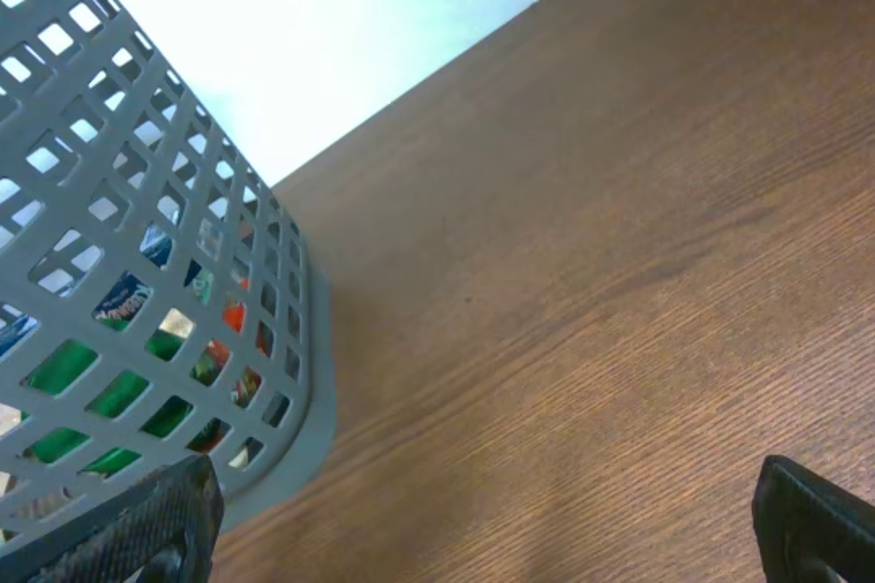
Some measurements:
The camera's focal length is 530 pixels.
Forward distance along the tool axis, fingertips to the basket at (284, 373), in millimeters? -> 164
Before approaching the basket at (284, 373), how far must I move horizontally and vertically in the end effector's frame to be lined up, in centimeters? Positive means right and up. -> (-11.1, -8.6)
